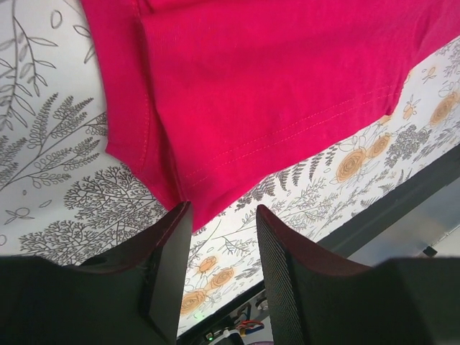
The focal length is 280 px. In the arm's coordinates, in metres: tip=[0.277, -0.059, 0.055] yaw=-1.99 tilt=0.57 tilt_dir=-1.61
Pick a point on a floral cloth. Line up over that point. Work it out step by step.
Floral cloth: at (72, 203)
Going straight down, the gripper lands at: (200, 183)
Gap right in the image ~ -0.068 m
Gap up in the image ~ -0.001 m
Image right, in the arm's axes = (cos(yaw), sin(yaw)) = (cos(-1.99), sin(-1.99)) = (-0.407, -0.913)
Image up, in the arm's axes = (-sin(yaw), cos(yaw)) = (0.913, -0.407)
Move = gap right * image right + gap up * image up = -0.068 * (-0.407, -0.913) + (-0.001) * (0.913, -0.407) = (0.027, 0.062) m
Goal = tip + move = (0.277, -0.059) + (0.027, 0.062) = (0.304, 0.003) m
Distance to move = sqrt(0.027**2 + 0.062**2) = 0.068 m
Lined up to begin with (within 0.02 m)? 0.068 >= 0.02, so no
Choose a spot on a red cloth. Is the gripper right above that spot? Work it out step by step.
Red cloth: at (227, 91)
Going straight down, the gripper lands at: (200, 183)
Gap right in the image ~ 0.022 m
Gap up in the image ~ 0.048 m
Image right, in the arm's axes = (cos(yaw), sin(yaw)) = (cos(-1.99), sin(-1.99)) = (-0.407, -0.913)
Image up, in the arm's axes = (-sin(yaw), cos(yaw)) = (0.913, -0.407)
Move = gap right * image right + gap up * image up = 0.022 * (-0.407, -0.913) + 0.048 * (0.913, -0.407) = (0.035, -0.040) m
Goal = tip + move = (0.277, -0.059) + (0.035, -0.040) = (0.312, -0.099) m
Distance to move = sqrt(0.035**2 + (-0.040)**2) = 0.053 m
Lined up (within 0.02 m)? 0.053 >= 0.02, so no
